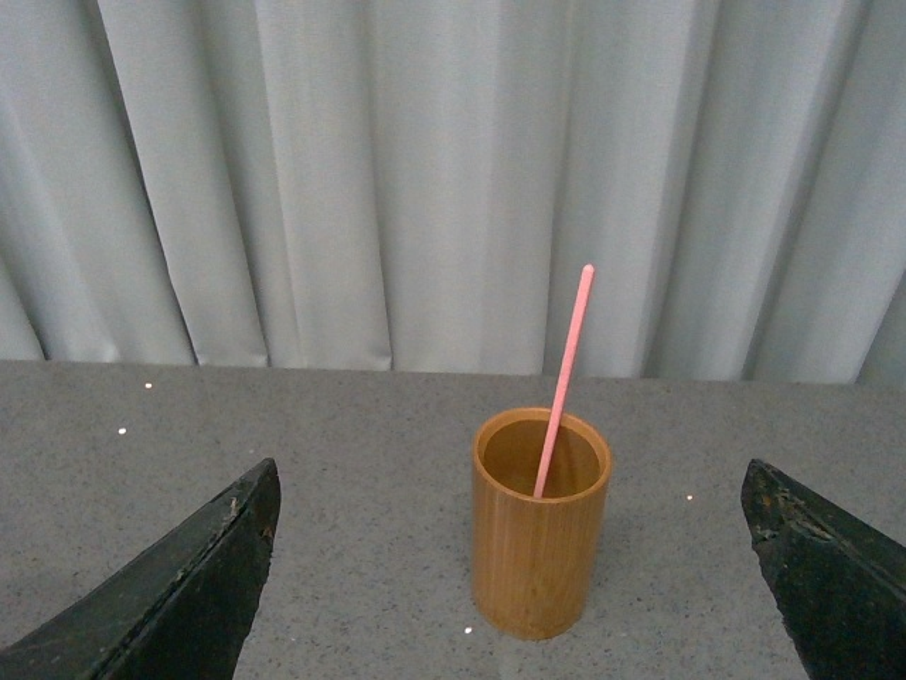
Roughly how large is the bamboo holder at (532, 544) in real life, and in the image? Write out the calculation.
True size ≈ 14.8 cm
Edge pixels: (542, 408), (542, 638)
Size in pixels = 638 − 408 = 230 px
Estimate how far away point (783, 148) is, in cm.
51.0
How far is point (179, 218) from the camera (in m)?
0.54
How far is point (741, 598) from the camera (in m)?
0.39
